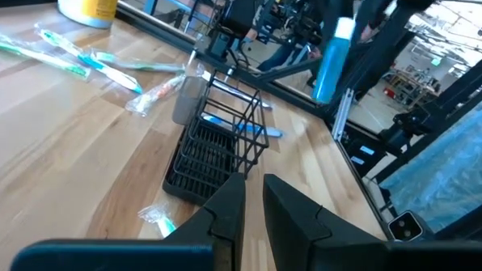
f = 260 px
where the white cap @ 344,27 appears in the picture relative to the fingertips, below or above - above
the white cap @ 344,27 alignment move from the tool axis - right by 11.3 cm, up by 7.5 cm
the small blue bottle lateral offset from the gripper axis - right by 10.5 cm
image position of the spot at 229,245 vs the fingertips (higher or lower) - lower
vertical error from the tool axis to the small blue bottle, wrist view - up by 4.5 cm
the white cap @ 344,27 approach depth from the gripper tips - 20.4 cm
